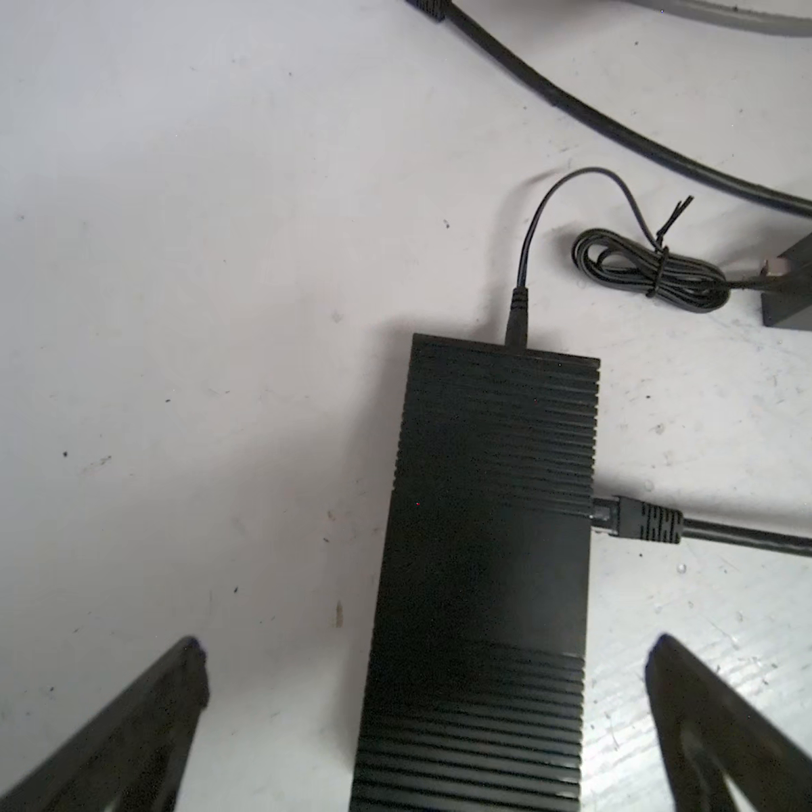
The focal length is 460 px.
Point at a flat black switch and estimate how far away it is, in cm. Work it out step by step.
Location: (484, 563)
Edge pixels: (381, 572), (588, 585)
Size in pixels = √((588 − 381)² + (585 − 572)²) = 207 px
Actual size ≈ 6.4 cm
Distance from the camera = focal length × actual size / size in pixels = 460 × 6.4 / 207 = 14.2 cm
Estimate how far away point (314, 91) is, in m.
0.21
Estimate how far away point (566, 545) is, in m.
0.14
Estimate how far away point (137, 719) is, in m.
0.07
